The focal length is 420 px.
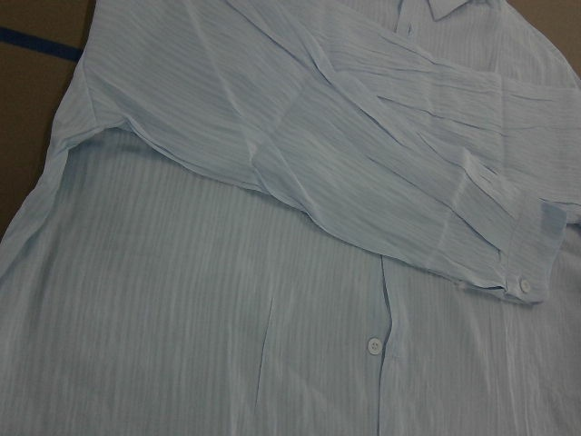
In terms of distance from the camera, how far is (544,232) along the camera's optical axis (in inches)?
16.96

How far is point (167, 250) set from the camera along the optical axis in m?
0.278

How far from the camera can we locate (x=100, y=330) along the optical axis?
0.254m

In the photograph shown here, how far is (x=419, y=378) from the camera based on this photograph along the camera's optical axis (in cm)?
34.0

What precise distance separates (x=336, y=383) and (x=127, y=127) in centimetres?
23.2

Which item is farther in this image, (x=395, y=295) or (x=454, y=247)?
(x=454, y=247)

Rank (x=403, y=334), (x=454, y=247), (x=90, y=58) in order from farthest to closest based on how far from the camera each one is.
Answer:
(x=454, y=247) → (x=403, y=334) → (x=90, y=58)

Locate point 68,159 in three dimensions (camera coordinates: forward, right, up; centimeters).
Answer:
(26.5, -13.9, 3.8)

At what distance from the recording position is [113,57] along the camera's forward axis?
28.6cm

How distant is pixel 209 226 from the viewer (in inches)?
11.54

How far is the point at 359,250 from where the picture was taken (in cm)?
34.0

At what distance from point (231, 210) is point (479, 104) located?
11.45 inches

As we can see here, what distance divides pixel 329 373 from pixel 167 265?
0.460 feet

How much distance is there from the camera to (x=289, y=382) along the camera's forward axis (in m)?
0.296

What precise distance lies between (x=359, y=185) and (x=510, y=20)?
310mm

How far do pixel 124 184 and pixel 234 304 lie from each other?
0.353 feet

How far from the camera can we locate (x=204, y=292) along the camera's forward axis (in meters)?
0.283

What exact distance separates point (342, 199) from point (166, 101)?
0.152m

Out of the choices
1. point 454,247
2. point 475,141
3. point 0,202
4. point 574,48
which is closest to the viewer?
point 0,202

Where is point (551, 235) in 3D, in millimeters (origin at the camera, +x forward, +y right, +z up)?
(434, 269, -16)

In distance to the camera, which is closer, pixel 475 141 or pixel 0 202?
pixel 0 202

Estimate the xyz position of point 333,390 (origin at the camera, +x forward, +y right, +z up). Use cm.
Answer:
(30.8, 3.1, -12.4)
